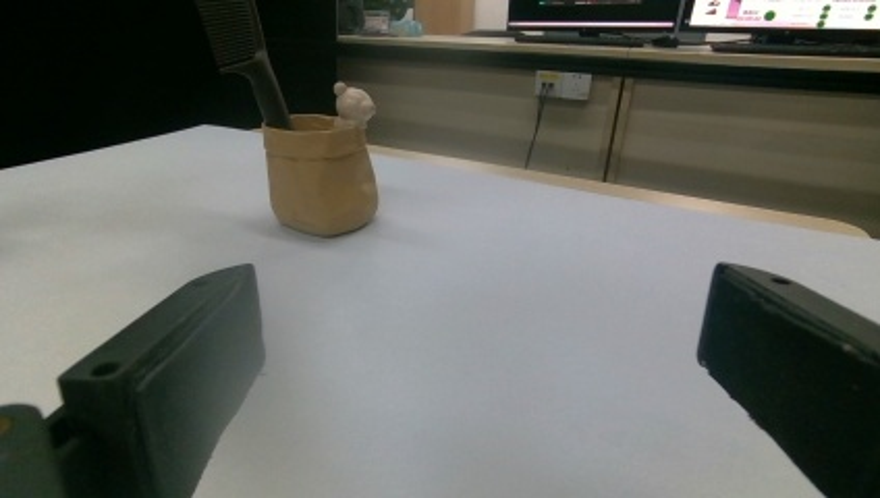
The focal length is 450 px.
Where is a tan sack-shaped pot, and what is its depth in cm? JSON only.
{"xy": [322, 179], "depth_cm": 32.1}
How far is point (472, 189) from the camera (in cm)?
44.0
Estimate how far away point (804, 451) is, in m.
0.07
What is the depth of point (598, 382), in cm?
20.9
